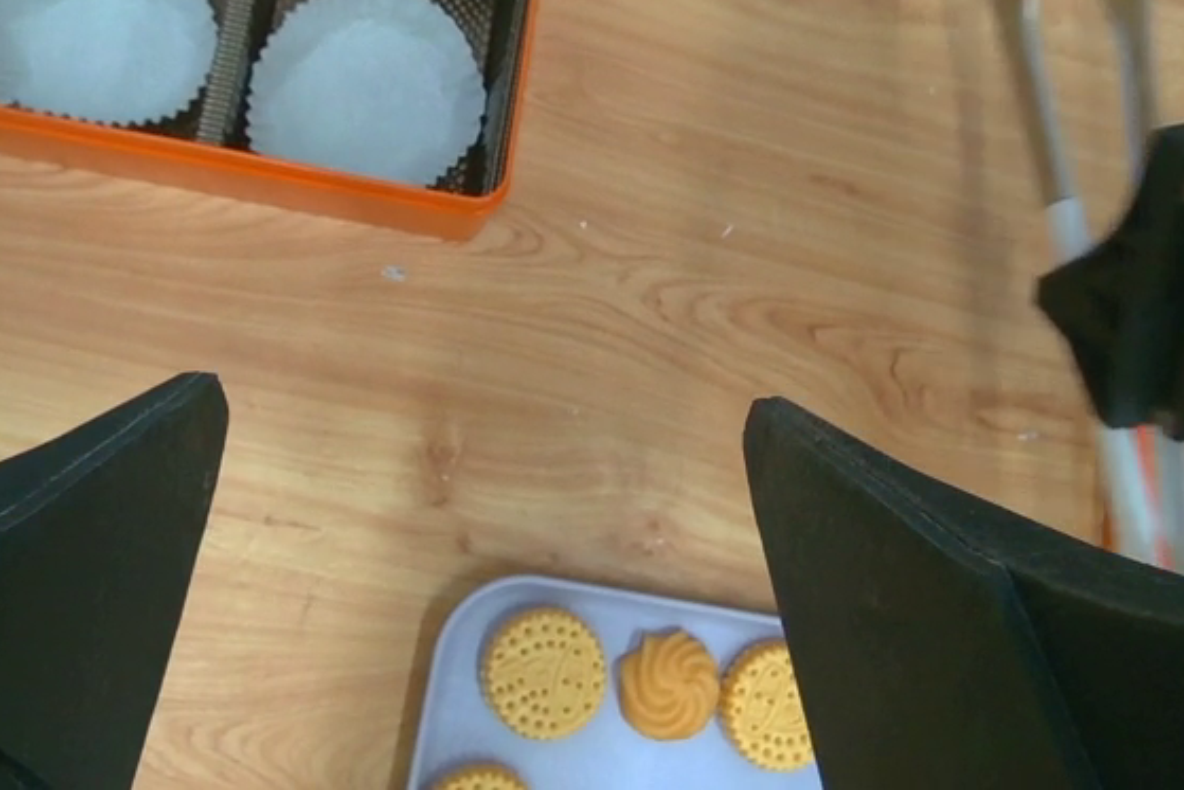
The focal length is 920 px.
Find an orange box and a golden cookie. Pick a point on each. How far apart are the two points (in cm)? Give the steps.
Orange box: at (166, 155), depth: about 31.7 cm
Golden cookie: at (545, 657), depth: about 34.6 cm
Offset in the image plane: about 22.9 cm
Depth offset = 34.6 - 31.7 = 2.9 cm
Straight-line distance = sqrt(offset in the image plane^2 + depth offset^2) = sqrt(22.9^2 + 2.9^2) = 23.1 cm
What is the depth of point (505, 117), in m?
0.342
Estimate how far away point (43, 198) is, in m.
0.354
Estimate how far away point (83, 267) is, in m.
0.353
